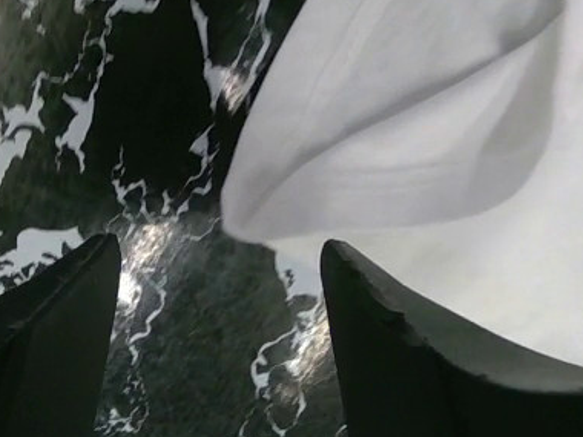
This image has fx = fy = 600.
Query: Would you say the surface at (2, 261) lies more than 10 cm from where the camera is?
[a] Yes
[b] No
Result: a
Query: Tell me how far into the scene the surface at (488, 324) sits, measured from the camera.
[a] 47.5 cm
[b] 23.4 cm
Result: b
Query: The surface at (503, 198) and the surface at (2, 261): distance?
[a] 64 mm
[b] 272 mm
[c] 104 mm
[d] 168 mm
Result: d
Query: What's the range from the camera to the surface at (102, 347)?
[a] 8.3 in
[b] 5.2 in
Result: b
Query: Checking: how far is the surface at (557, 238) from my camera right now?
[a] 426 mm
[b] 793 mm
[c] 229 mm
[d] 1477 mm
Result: c
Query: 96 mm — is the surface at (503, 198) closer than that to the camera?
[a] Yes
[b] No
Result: b
